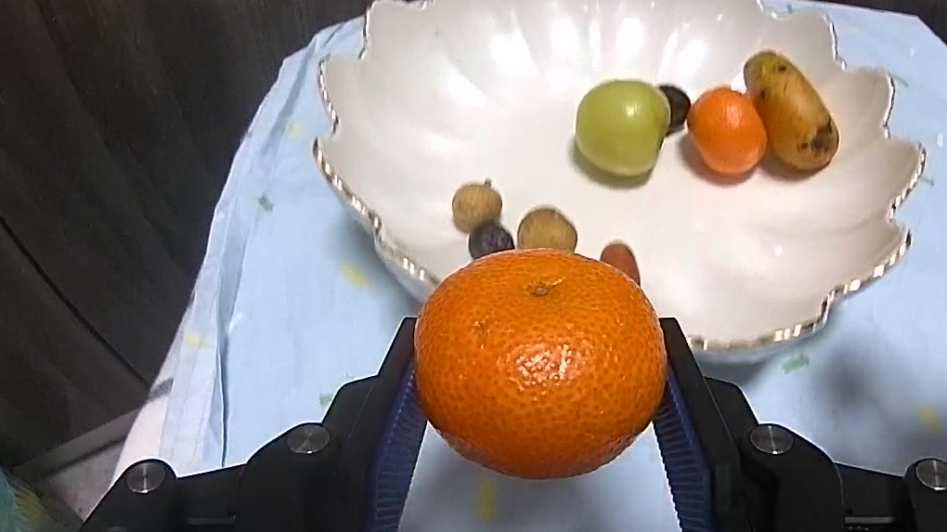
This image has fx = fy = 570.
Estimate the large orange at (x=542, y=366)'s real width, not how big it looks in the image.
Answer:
The large orange at (x=542, y=366): about 44 millimetres.
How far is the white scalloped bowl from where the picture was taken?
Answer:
324 millimetres, roughly.
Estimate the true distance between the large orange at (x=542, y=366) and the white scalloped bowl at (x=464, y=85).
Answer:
256 millimetres or so.
